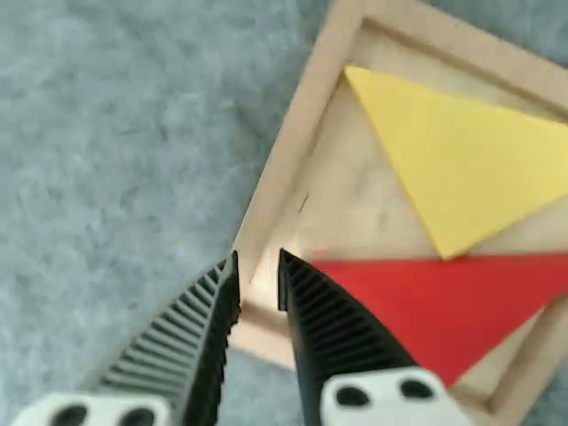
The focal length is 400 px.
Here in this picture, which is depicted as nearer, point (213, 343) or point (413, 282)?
point (213, 343)

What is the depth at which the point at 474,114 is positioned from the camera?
0.12 metres

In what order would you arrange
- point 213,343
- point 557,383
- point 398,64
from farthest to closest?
point 557,383 → point 398,64 → point 213,343

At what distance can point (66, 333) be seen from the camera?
0.15 m

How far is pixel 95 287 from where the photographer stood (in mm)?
146

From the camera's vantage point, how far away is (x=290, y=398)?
0.15m

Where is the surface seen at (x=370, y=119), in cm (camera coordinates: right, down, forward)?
(2.8, -3.0, 12.6)

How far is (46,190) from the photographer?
13.8cm

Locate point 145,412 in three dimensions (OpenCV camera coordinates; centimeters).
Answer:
(-2.3, 3.4, 6.9)

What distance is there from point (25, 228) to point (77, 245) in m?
0.02

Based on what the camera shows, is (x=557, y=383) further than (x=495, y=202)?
Yes

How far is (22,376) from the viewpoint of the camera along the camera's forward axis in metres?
0.15

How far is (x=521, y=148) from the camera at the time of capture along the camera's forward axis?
0.410 feet

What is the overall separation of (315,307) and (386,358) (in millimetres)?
22

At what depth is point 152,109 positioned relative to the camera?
0.13 meters

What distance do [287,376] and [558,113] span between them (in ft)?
0.42

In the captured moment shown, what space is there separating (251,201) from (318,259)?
1.23 inches

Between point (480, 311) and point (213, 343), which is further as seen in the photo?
point (480, 311)

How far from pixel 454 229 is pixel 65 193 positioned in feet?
0.43

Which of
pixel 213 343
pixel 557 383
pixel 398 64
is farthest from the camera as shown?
pixel 557 383

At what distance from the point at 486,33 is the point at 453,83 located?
0.02 meters

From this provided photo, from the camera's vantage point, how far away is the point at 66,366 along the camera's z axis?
0.15 m

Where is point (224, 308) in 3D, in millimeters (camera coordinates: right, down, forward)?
(-15, 25, 105)
